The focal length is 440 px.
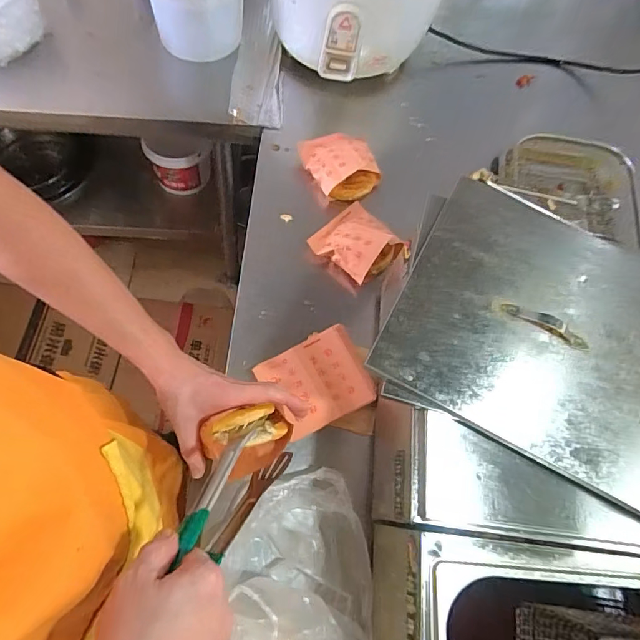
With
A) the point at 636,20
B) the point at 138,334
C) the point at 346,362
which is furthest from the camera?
the point at 636,20

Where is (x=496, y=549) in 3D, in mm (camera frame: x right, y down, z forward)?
(166, 223, 434)

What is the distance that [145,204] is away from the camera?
1226 mm

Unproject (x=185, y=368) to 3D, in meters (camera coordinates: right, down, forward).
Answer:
(-0.147, 0.054, 0.457)

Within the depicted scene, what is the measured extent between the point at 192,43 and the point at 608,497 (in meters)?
0.905

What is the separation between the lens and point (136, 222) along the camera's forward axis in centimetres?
123.7

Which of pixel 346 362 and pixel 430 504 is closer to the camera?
pixel 430 504

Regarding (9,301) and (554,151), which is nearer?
(9,301)

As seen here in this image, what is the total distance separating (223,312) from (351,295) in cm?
84.2

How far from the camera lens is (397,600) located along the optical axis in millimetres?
489

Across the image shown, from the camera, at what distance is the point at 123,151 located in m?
1.186

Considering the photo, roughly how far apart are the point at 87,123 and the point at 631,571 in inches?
39.23

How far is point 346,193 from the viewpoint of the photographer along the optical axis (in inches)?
29.87

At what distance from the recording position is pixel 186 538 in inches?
12.35

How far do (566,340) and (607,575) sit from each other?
0.225m

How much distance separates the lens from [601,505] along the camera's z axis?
45.3 centimetres

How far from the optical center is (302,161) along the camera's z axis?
0.778 meters

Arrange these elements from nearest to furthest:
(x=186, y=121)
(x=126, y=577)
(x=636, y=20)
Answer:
(x=126, y=577), (x=186, y=121), (x=636, y=20)

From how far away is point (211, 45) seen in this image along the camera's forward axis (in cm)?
80.6

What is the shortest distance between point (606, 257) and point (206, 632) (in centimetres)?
52.4

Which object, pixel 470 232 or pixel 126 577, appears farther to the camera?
pixel 470 232

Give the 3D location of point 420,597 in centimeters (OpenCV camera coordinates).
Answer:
(9.1, 26.4, 41.3)

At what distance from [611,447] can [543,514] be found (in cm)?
9.0
